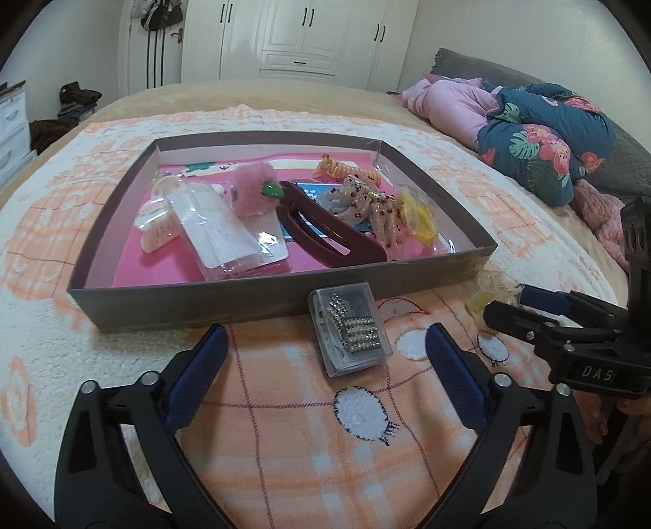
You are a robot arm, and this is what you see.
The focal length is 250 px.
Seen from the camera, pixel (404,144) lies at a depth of 17 in.
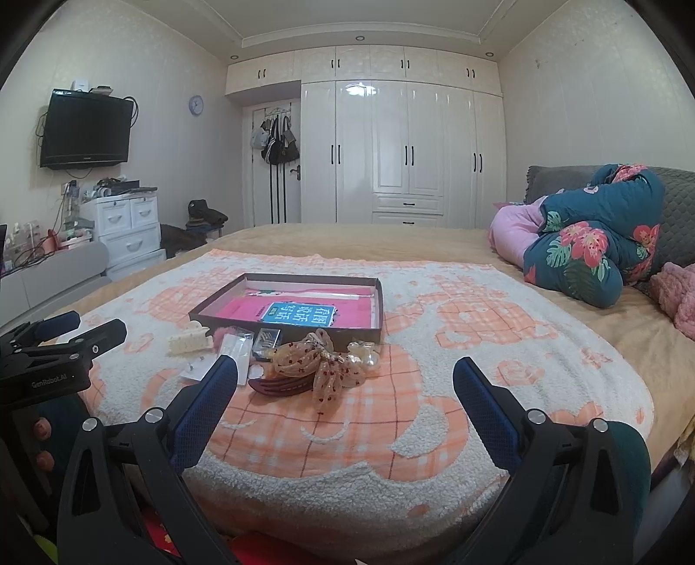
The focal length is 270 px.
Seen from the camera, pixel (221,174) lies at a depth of 110 in.
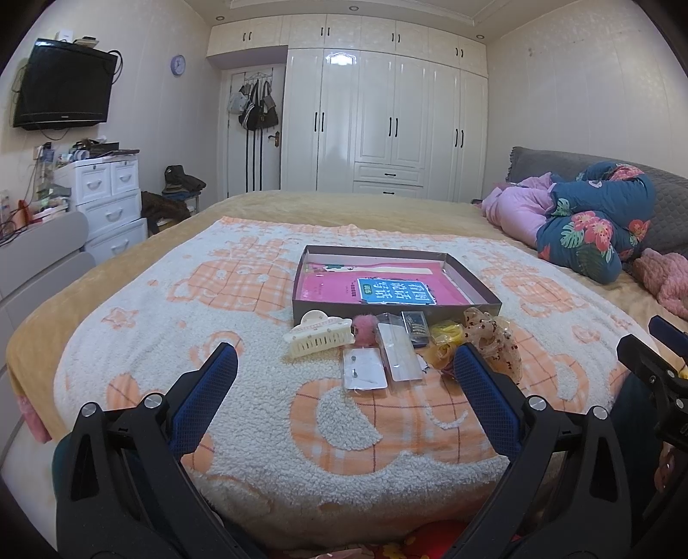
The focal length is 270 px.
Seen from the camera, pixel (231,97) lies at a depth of 105 in.
